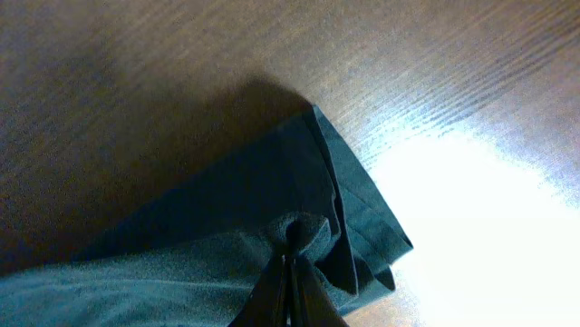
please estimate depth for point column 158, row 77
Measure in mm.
206mm
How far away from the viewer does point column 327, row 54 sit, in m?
0.214m
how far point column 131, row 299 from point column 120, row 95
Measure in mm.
165mm
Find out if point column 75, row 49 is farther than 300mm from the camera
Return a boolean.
false
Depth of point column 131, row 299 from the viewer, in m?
0.242m
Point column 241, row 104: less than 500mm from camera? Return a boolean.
true
